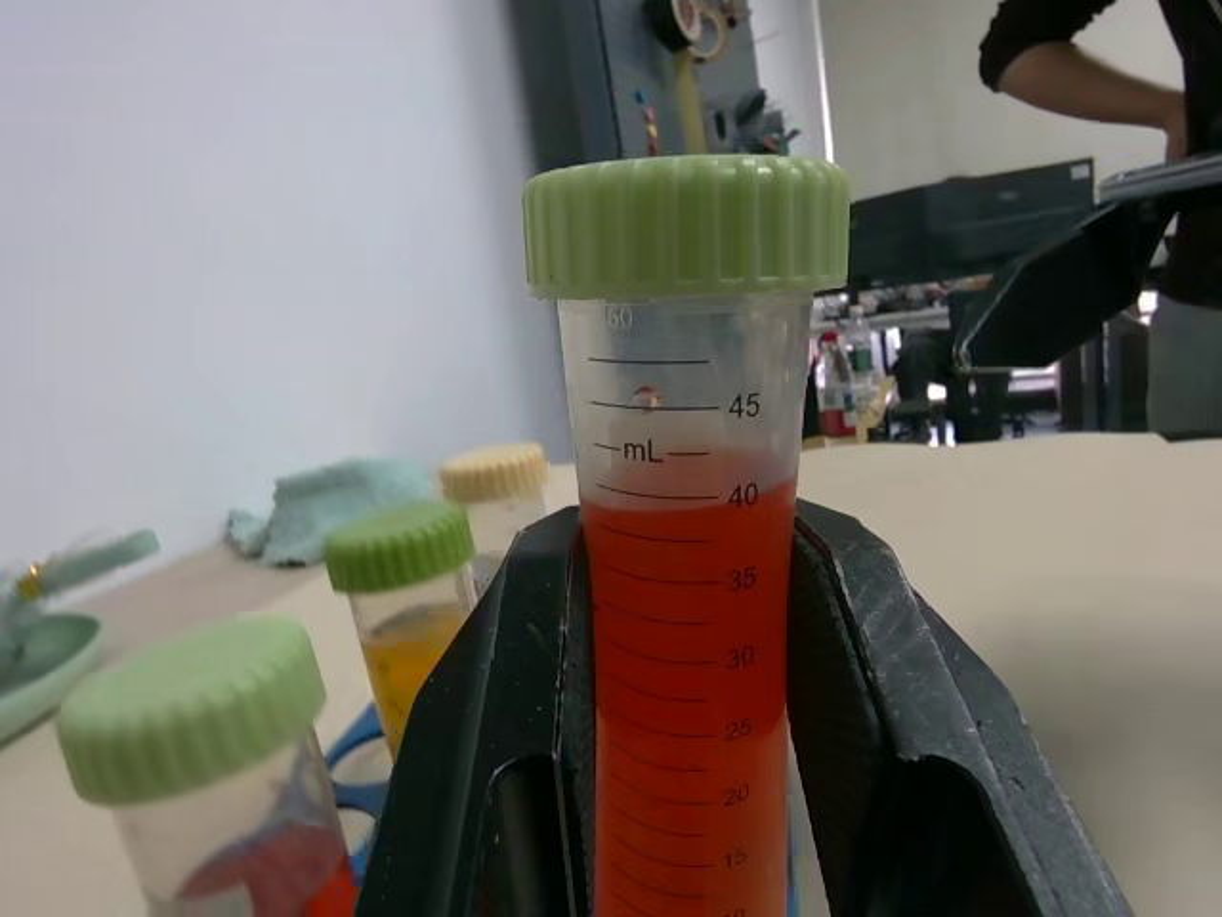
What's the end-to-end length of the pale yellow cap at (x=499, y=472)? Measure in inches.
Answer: I'd guess 1.3 inches.
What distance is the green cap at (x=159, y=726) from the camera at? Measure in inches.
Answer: I'd say 3.9 inches.
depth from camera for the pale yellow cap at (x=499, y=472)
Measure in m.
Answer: Depth: 0.232 meters.
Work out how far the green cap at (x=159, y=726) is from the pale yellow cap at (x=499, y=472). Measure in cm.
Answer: That's roughly 14.0 centimeters.
